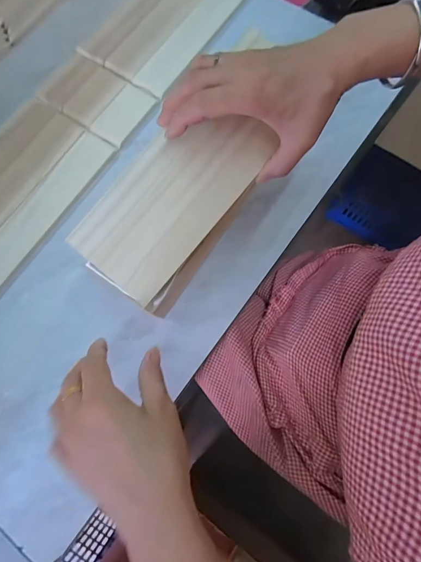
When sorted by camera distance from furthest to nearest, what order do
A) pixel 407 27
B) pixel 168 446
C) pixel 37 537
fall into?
1. pixel 37 537
2. pixel 407 27
3. pixel 168 446

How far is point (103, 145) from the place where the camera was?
449 mm

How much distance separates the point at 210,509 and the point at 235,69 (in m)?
1.103

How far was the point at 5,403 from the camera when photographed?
14.72 inches

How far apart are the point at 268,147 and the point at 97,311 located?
27.8 centimetres

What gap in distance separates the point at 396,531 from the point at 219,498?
97.4cm

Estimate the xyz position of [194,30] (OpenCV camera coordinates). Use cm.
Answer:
(-2.8, -43.7, 53.8)

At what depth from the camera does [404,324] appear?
0.602 ft

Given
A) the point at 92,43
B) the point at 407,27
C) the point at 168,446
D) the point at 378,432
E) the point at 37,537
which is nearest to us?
the point at 378,432

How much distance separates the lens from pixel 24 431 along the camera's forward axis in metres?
0.367

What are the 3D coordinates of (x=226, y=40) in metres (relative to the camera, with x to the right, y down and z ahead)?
(0.026, -0.392, 0.504)

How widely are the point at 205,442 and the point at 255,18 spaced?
3.604 feet

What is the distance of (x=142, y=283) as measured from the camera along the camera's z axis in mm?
295

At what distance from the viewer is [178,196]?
29.7cm

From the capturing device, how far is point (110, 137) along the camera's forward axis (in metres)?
0.449

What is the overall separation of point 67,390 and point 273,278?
1.099ft

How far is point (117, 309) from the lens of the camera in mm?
394

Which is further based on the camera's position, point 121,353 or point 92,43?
point 92,43

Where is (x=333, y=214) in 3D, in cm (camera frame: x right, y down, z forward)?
(42.3, -22.9, 106.4)

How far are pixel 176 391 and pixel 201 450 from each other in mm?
791

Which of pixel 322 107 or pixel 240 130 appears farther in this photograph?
pixel 240 130

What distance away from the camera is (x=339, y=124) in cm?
42.4
